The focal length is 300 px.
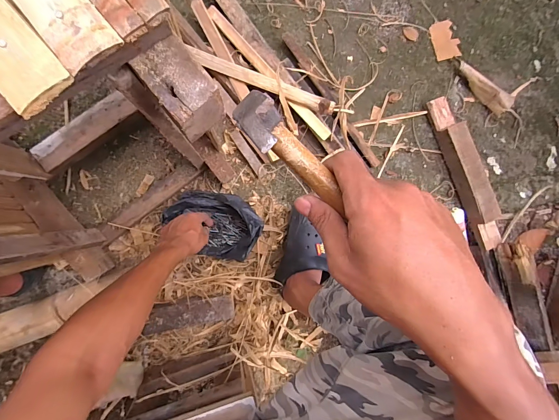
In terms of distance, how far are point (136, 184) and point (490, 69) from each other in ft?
3.075

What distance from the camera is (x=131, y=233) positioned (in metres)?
0.646

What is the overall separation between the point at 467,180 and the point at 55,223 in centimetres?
90.1

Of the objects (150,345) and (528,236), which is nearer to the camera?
(150,345)

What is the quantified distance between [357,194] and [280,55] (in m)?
0.648

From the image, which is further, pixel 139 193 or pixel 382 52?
pixel 382 52

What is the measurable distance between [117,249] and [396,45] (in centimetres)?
83.2

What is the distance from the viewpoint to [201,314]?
2.235ft

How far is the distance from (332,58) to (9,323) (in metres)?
0.892

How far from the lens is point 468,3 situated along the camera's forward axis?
0.761m

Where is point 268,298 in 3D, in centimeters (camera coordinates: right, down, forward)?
(-2.6, 21.5, 72.1)

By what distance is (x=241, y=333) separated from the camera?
69.3 cm

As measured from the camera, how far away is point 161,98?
0.210 m

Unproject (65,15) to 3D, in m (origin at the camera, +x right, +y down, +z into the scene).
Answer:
(-0.123, -0.112, 0.170)

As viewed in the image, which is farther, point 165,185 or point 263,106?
point 165,185

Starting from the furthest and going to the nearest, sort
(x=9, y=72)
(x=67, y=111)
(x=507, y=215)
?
(x=507, y=215)
(x=67, y=111)
(x=9, y=72)

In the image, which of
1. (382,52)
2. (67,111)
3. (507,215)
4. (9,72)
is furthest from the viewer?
(507,215)

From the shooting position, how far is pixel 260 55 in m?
0.653

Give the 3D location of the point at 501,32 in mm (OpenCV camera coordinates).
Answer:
(581, -465, 774)

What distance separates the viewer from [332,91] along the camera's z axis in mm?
728

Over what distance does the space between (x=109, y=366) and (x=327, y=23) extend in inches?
31.40

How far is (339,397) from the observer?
339 mm

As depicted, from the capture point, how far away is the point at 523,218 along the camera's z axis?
2.746 ft
